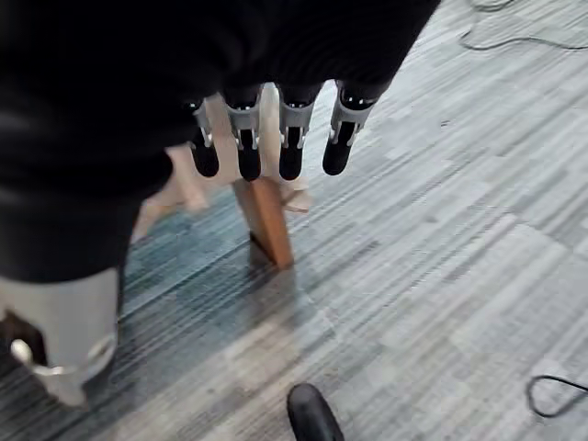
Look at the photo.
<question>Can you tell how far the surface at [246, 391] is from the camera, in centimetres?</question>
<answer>roughly 54.6 centimetres</answer>
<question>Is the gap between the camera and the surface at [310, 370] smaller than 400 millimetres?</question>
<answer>no</answer>
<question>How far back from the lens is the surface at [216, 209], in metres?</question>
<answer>roughly 0.776 metres</answer>
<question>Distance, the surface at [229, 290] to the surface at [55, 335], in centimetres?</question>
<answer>roughly 52.2 centimetres</answer>
